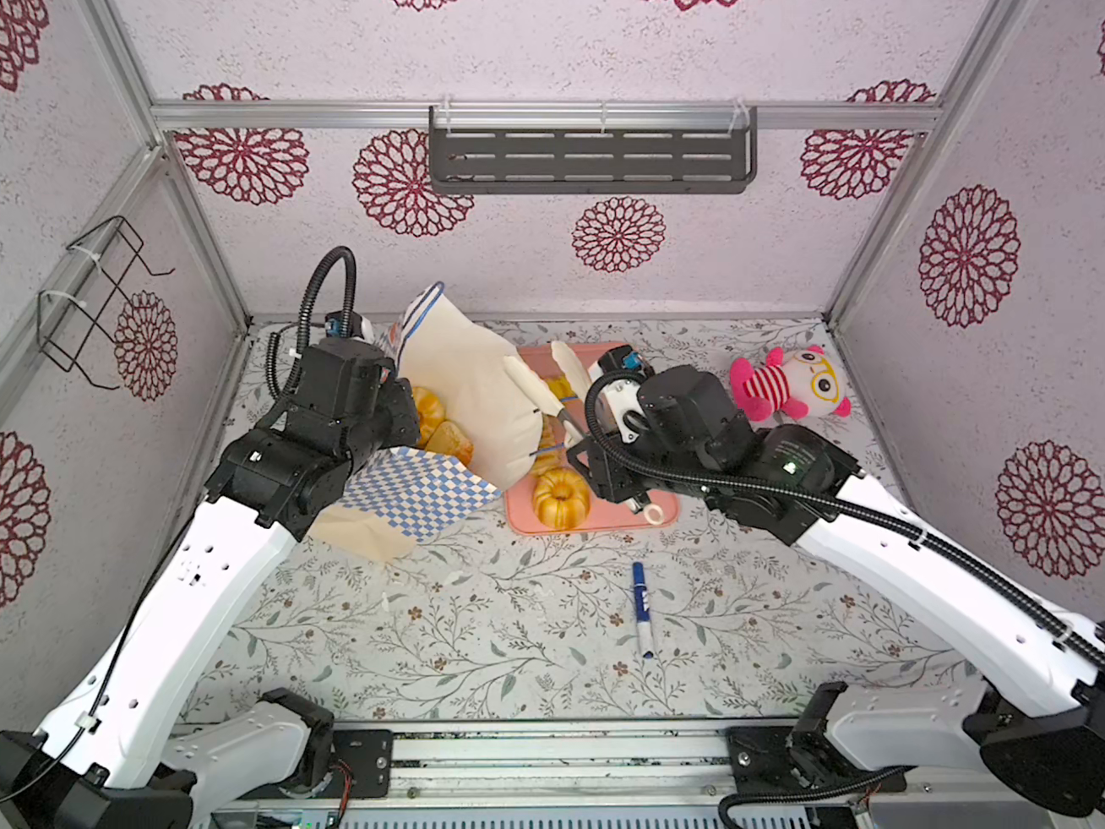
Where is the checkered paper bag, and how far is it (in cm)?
(391, 500), 80.7 cm
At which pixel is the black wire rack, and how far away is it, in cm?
(77, 329), 77.4 cm
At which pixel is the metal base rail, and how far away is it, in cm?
(439, 761), 77.1 cm
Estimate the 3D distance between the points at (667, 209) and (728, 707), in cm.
78.1
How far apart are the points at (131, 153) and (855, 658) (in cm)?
124.9
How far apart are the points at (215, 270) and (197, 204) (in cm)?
13.4
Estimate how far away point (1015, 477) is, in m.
0.85
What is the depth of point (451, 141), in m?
0.97
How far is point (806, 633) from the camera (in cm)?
85.9
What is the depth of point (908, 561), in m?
0.44
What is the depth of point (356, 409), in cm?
53.7
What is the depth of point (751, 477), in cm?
47.8
